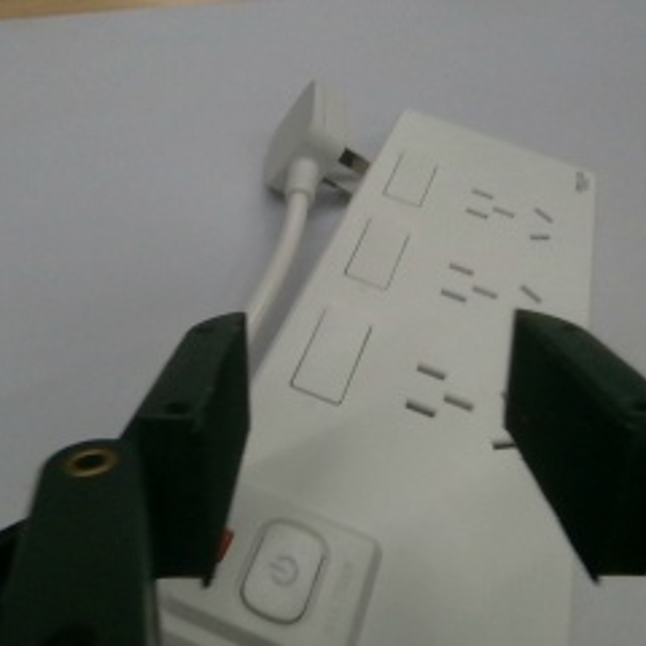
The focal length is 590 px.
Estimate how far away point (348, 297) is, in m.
0.17
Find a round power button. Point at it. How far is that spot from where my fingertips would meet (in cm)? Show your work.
Where the fingertips would meet: at (367, 362), depth ≈ 11.4 cm
Round power button: at (281, 582), depth ≈ 11.6 cm
Ahead = object depth − fingertip depth = 11.6 − 11.4 = 0.2 cm
Right of the fingertips ≈ -1.7 cm
Down from the fingertips ≈ 4.4 cm
Straight-line distance = √(ahead² + right² + down²) = √(0.2² + (-1.7)² + 4.4²) = 4.7 cm
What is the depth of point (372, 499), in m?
0.13
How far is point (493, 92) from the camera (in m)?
0.32
